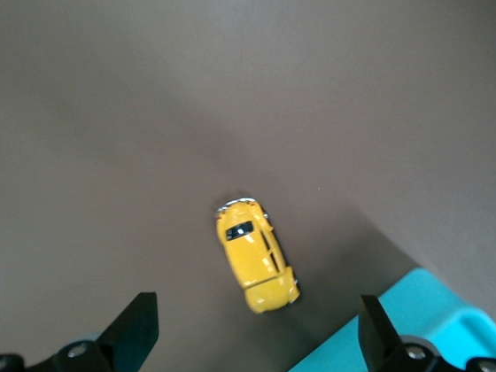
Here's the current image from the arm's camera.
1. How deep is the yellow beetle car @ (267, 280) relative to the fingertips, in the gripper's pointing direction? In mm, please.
133
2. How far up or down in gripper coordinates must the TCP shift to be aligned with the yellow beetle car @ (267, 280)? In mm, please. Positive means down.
46
